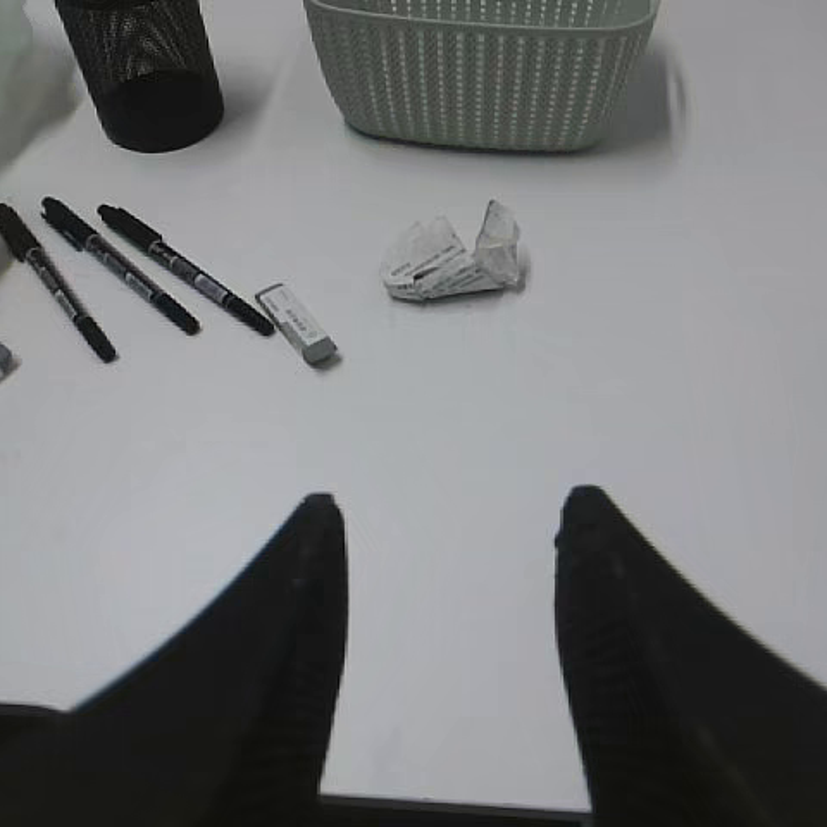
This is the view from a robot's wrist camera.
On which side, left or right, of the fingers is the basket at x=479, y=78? Right
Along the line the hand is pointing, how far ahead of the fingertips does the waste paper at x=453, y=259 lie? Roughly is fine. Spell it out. Three hundred eighteen millimetres
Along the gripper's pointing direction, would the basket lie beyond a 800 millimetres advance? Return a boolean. False
